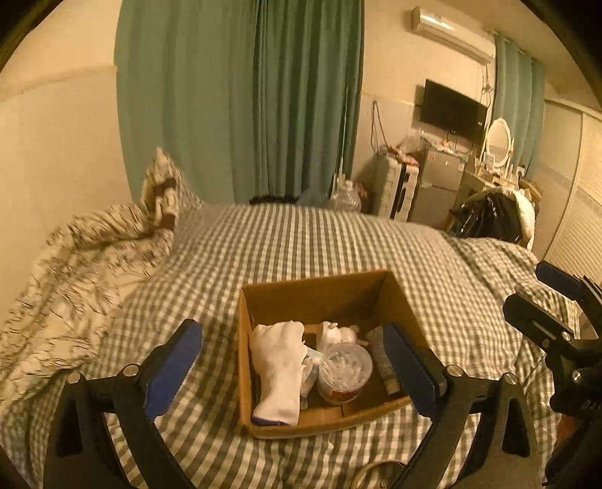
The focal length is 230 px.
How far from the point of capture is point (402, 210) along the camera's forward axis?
172.5 cm

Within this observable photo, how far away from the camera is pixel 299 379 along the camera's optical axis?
232 millimetres

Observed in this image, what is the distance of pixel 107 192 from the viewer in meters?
0.48

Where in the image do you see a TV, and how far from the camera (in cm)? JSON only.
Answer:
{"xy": [452, 109], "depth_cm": 140.0}

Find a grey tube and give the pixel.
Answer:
(384, 361)

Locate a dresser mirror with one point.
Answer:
(499, 139)

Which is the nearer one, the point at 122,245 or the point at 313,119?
the point at 122,245

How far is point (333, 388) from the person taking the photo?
0.745 ft

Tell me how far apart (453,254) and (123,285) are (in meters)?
0.78

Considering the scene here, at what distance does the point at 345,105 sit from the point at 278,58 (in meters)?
0.75

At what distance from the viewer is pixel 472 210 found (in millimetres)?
1119

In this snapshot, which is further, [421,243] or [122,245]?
[421,243]

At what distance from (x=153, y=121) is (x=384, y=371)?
1031 mm

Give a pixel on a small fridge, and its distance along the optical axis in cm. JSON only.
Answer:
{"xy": [437, 184], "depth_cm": 157.3}

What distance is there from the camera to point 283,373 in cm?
23.4

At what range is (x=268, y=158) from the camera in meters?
2.09

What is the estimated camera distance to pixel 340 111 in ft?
5.80

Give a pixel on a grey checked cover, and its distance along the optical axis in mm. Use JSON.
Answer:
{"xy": [339, 245], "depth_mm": 519}

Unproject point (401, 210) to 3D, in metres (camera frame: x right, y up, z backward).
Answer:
(0.897, 0.388, -1.725)

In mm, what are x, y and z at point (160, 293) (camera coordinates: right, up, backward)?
(-225, -61, -349)

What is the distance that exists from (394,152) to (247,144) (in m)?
1.25

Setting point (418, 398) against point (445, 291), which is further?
point (445, 291)

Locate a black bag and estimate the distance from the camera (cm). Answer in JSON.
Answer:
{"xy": [489, 218], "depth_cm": 98.4}
